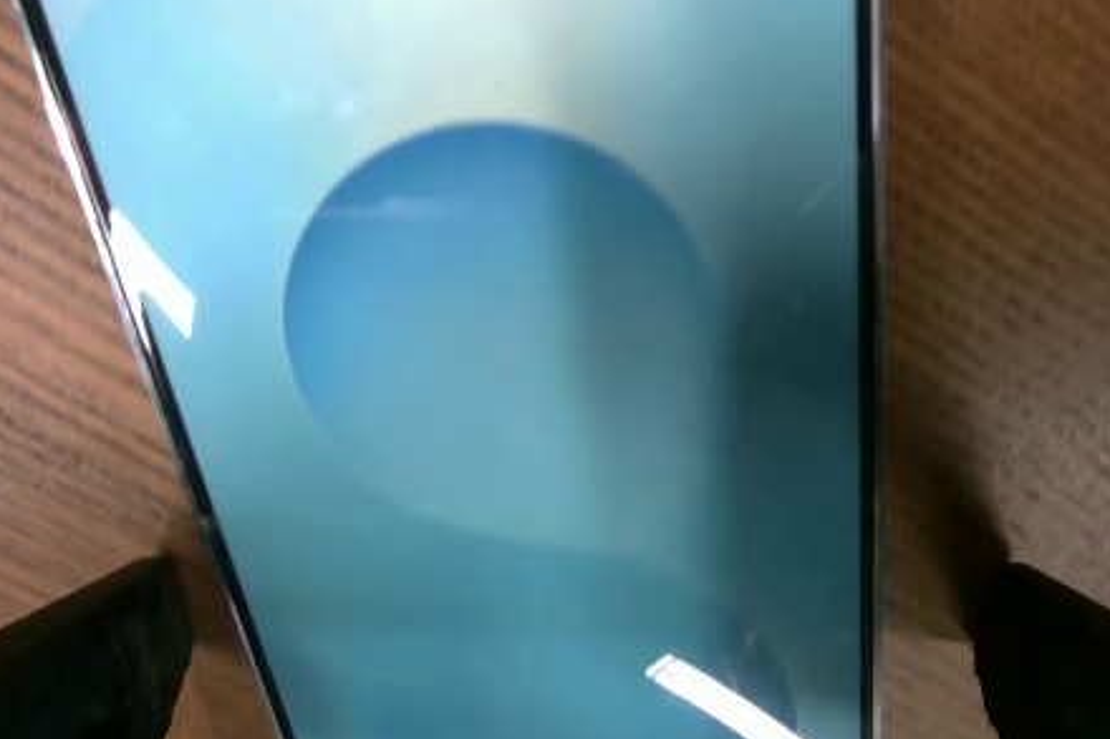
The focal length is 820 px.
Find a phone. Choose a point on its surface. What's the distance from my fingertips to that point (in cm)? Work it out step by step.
Where the fingertips would meet: at (588, 604), depth ≈ 9.5 cm
Phone: at (462, 97), depth ≈ 7.3 cm
Forward = object depth − fingertip depth = 7.3 − 9.5 = -2.2 cm
Right of the fingertips ≈ -1.1 cm
Down from the fingertips ≈ -5.3 cm
Distance = √(forward² + right² + down²) = √((-2.2)² + (-1.1)² + (-5.3)²) = 5.8 cm
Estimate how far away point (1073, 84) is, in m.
0.078
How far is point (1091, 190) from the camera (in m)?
0.082
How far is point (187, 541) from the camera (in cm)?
9.6
